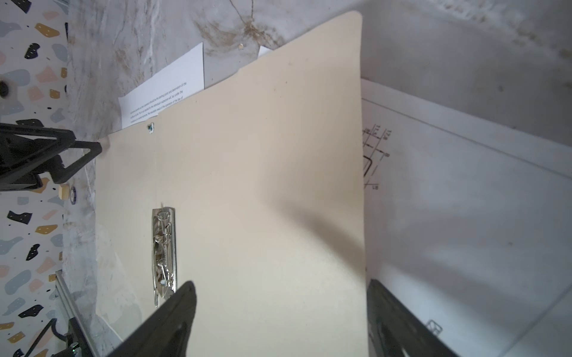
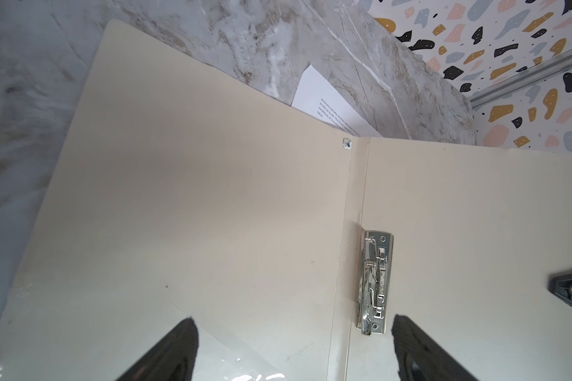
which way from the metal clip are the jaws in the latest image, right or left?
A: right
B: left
B
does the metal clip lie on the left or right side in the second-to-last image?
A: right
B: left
B
